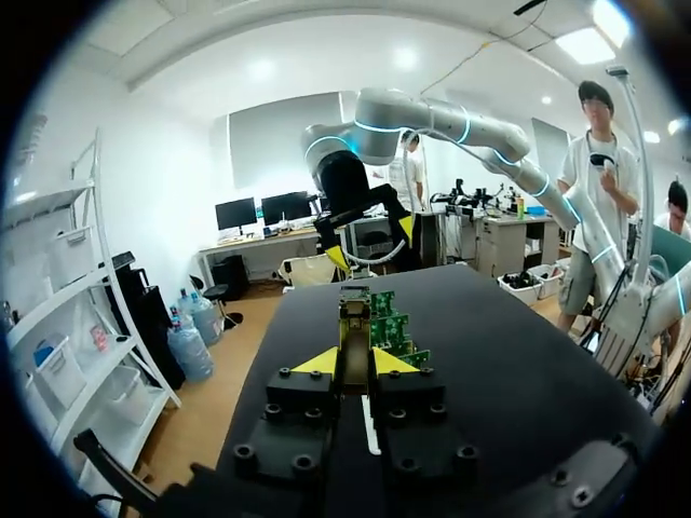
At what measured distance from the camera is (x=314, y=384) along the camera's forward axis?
0.239ft

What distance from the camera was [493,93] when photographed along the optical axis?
2.265m

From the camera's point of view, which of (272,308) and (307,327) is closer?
(307,327)

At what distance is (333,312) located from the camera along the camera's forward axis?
60.9 centimetres

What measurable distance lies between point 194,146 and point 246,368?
8.973ft

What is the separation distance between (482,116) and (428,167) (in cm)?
268.5

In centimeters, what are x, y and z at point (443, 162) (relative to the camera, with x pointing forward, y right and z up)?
(277.3, 123.1, 141.5)

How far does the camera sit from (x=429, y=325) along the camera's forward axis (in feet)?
1.625

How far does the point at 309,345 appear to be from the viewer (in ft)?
1.558

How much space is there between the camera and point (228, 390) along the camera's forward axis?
115.9 centimetres

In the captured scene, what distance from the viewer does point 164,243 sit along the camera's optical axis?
1631 mm

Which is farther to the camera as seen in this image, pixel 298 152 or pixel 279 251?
pixel 279 251

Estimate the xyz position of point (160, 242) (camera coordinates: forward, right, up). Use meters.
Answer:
(1.566, -1.849, 0.206)

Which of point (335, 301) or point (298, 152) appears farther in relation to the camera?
point (298, 152)

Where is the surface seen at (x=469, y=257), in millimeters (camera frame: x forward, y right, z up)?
(2313, 1276, 73)

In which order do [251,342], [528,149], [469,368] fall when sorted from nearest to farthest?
[469,368] → [528,149] → [251,342]

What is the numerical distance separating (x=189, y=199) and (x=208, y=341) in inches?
65.91

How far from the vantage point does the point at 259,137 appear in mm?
2602

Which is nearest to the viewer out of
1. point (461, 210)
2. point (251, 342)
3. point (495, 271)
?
point (251, 342)

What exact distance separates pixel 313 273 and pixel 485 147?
4.636 feet

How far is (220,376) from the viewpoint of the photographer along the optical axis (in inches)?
50.36

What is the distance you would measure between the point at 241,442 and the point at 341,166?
0.436 metres

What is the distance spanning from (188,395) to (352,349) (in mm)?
1712
